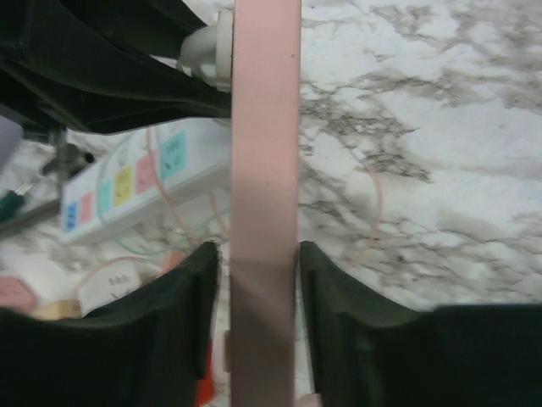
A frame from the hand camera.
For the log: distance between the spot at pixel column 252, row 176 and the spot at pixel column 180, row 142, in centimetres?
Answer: 14 centimetres
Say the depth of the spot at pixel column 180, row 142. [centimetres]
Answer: 25 centimetres
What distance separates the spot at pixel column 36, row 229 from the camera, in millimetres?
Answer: 463 millimetres
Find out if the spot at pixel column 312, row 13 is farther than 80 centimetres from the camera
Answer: No
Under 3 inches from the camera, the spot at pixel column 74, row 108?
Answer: No
